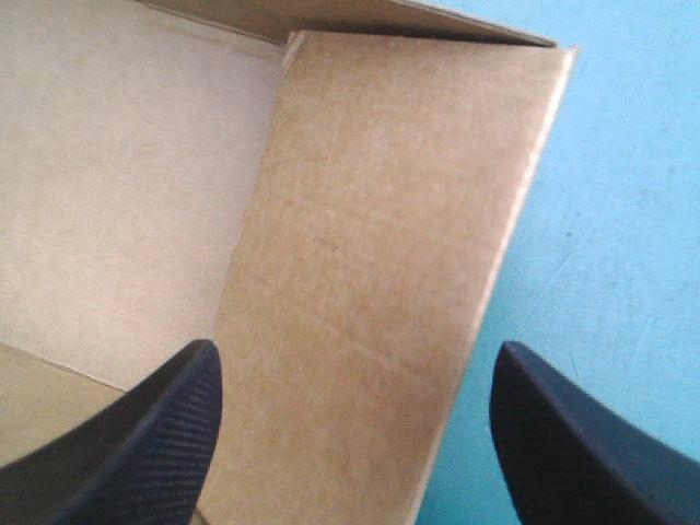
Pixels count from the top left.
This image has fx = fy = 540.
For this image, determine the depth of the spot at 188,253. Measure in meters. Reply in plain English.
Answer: The range from the camera to the spot at 188,253 is 0.257 m.
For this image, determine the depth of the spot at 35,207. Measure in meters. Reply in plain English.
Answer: The range from the camera to the spot at 35,207 is 0.266 m.
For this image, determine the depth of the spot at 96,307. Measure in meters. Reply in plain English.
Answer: The range from the camera to the spot at 96,307 is 0.266 m.
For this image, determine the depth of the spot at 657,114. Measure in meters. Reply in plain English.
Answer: The range from the camera to the spot at 657,114 is 0.225 m.
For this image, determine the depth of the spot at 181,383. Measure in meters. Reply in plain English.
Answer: The range from the camera to the spot at 181,383 is 0.097 m.
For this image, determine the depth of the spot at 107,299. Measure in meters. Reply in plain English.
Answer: The range from the camera to the spot at 107,299 is 0.265 m.
